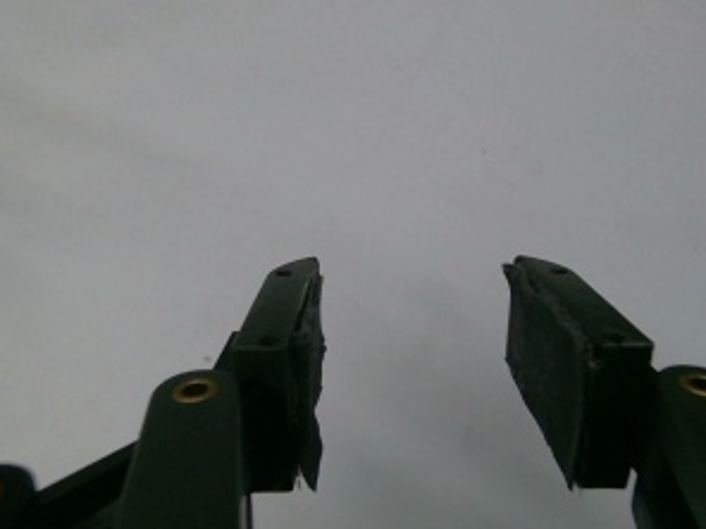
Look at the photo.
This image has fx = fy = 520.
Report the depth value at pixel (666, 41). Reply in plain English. About 10.2 in from the camera.
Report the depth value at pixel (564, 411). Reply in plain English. About 3.1 in from the camera.
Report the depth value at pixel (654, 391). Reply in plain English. About 2.7 in from the camera.
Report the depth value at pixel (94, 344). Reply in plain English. About 7.3 in from the camera.
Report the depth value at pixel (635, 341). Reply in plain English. About 2.7 in from the camera.
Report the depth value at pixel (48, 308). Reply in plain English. About 7.6 in from the camera.
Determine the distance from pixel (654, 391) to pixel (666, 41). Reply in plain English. Somewhere around 10.3 in.
